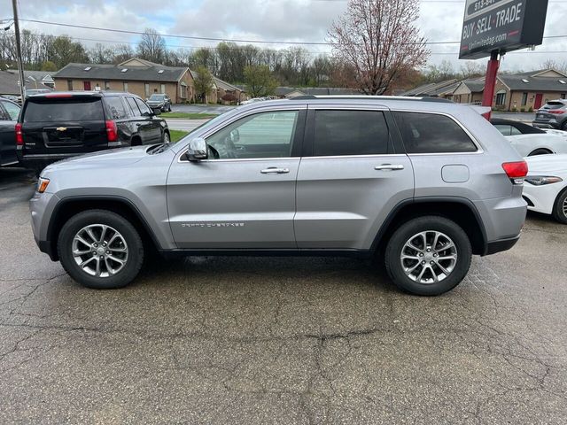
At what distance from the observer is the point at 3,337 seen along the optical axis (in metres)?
3.27

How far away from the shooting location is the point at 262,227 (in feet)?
12.7

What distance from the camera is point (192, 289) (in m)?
4.16

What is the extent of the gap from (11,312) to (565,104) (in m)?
27.0

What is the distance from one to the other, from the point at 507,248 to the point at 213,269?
2.94 metres

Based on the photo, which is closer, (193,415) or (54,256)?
(193,415)

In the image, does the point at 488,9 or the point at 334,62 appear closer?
the point at 488,9

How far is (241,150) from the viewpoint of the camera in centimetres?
404

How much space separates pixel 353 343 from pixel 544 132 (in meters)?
9.45

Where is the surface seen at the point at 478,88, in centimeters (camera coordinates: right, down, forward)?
(2838, -1809, 6275)

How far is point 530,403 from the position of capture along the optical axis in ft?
8.48

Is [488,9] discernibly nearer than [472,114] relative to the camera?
No

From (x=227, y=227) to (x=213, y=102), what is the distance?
77.8 metres

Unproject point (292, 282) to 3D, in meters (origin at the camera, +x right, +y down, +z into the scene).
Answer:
(0.09, 0.71, 4.34)

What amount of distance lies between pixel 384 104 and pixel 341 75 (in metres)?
18.5

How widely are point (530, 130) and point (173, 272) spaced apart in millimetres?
9319

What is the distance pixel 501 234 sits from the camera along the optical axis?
391 cm

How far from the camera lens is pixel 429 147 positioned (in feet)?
12.7

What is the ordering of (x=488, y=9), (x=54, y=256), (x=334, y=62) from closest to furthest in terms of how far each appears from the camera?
(x=54, y=256) < (x=488, y=9) < (x=334, y=62)

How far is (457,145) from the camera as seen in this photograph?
387cm

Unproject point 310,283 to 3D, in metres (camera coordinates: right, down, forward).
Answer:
(0.27, 0.71, 4.32)

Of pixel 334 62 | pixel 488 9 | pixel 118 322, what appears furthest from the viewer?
pixel 334 62

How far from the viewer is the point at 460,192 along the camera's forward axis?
12.4 ft
